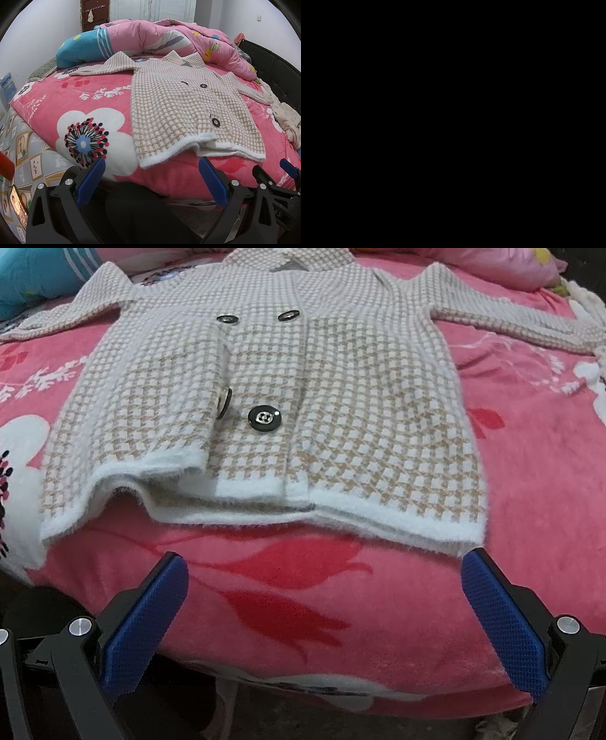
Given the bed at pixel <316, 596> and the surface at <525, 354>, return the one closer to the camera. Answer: the bed at pixel <316, 596>
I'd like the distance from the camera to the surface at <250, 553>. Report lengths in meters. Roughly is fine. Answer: about 0.22 m
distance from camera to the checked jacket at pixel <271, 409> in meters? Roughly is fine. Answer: about 0.28 m
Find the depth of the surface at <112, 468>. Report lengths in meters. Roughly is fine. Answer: about 0.20 m
